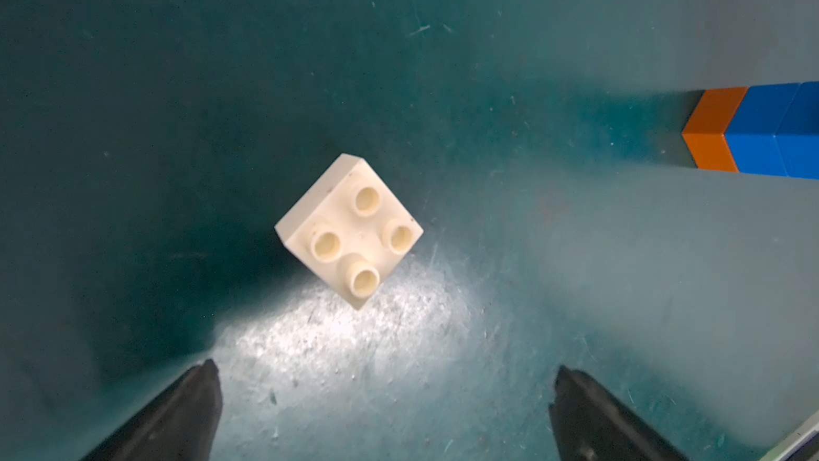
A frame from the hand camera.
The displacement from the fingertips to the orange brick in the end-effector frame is 0.17 m to the right, 0.03 m up and 0.12 m forward.
